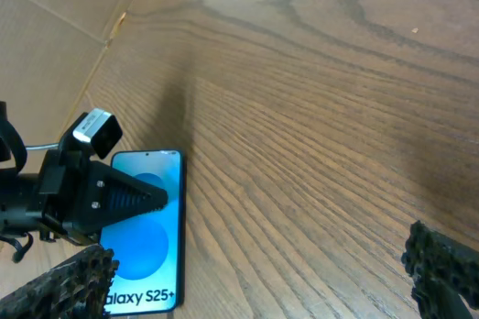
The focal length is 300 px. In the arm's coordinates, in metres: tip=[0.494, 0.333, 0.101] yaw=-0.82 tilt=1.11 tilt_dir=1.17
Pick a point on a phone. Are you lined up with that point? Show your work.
Phone: pixel (144, 239)
Going straight down, the gripper lands at: (365, 288)
Gap right in the image ~ -0.194 m
Gap up in the image ~ 0.052 m
Image right, in the arm's axes = (cos(yaw), sin(yaw)) = (cos(-0.82), sin(-0.82)) = (0.682, -0.731)
Image up, in the arm's axes = (-sin(yaw), cos(yaw)) = (0.731, 0.682)
Move = gap right * image right + gap up * image up = -0.194 * (0.682, -0.731) + 0.052 * (0.731, 0.682) = (-0.094, 0.177) m
New position = tip + move = (0.494, 0.333) + (-0.094, 0.177) = (0.400, 0.510) m
Length of the move = sqrt((-0.094)**2 + 0.177**2) = 0.200 m
Lined up (within 0.02 m)? 0.200 >= 0.02, so no
